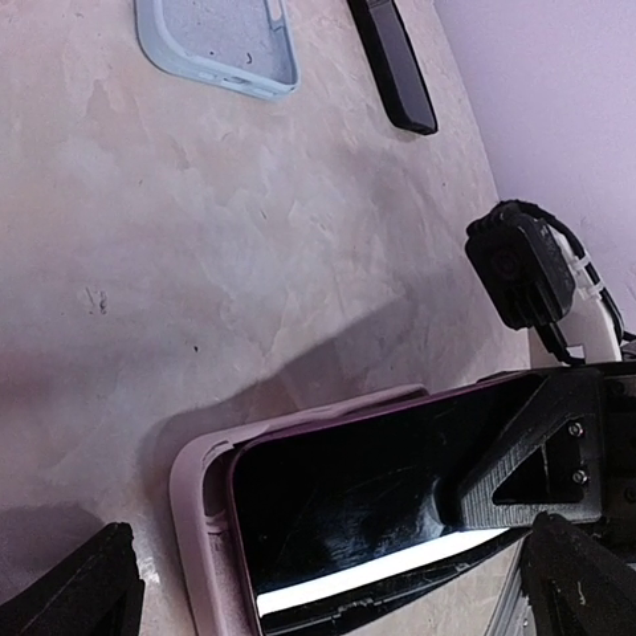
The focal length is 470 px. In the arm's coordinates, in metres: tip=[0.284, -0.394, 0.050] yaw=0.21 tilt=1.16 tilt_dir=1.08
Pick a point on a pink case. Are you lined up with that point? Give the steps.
Pink case: at (198, 486)
Where the gripper would land, going straight down: (239, 538)
Offset right in the picture ≈ -0.011 m
Offset up in the picture ≈ 0.015 m
Picture right, in the arm's axes = (cos(yaw), sin(yaw)) = (cos(0.21), sin(0.21)) = (0.978, 0.208)
Picture up, in the arm's axes = (-sin(yaw), cos(yaw)) = (-0.208, 0.978)
Move = offset right · picture right + offset up · picture up = -0.011 · (0.978, 0.208) + 0.015 · (-0.208, 0.978) = (-0.014, 0.012) m
New position = tip + move = (0.284, -0.394) + (-0.014, 0.012) = (0.270, -0.382) m
Length of the move = √((-0.014)² + 0.012²) = 0.018 m
Lined up (within 0.02 m)? 0.018 < 0.02, so yes
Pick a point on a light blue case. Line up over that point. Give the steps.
Light blue case: at (233, 45)
Where the gripper would land, going straight down: (239, 538)
Offset right in the picture ≈ -0.011 m
Offset up in the picture ≈ 0.169 m
Picture right, in the arm's axes = (cos(yaw), sin(yaw)) = (cos(0.21), sin(0.21)) = (0.978, 0.208)
Picture up, in the arm's axes = (-sin(yaw), cos(yaw)) = (-0.208, 0.978)
Move = offset right · picture right + offset up · picture up = -0.011 · (0.978, 0.208) + 0.169 · (-0.208, 0.978) = (-0.046, 0.163) m
New position = tip + move = (0.284, -0.394) + (-0.046, 0.163) = (0.238, -0.231) m
Length of the move = √((-0.046)² + 0.163²) = 0.169 m
Lined up before moving (within 0.02 m)? 0.169 ≥ 0.02, so no
